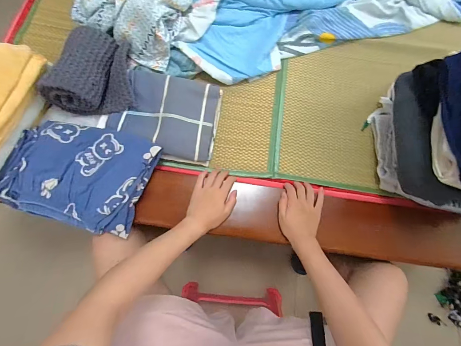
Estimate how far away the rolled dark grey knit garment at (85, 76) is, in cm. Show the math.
Endpoints: (37, 84), (131, 84)
Physical size ~ 21.8 cm
Size in the image = 131 - 37 = 94 px
Focal length ~ 260 px
Depth = focal length * physical size / size in the image = 260 * 21.8 / 94 = 60.3 cm
